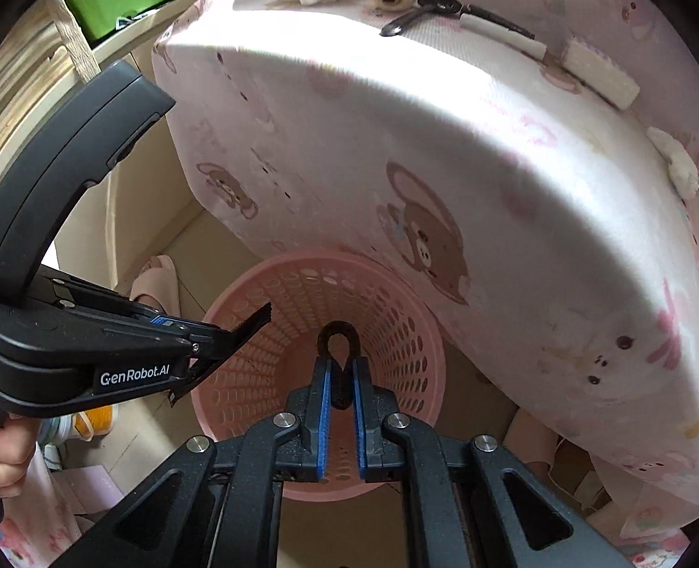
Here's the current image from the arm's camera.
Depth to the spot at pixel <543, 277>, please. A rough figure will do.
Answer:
About 7 cm.
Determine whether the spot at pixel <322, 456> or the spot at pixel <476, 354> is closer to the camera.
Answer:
The spot at pixel <322, 456>.
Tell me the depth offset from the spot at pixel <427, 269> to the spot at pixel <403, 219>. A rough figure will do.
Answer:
About -2 cm.
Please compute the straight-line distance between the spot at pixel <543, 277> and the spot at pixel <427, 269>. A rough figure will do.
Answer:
About 7 cm.
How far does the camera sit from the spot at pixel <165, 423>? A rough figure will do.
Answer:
About 41 cm.
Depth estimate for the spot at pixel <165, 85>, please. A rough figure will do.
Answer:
About 16 cm.
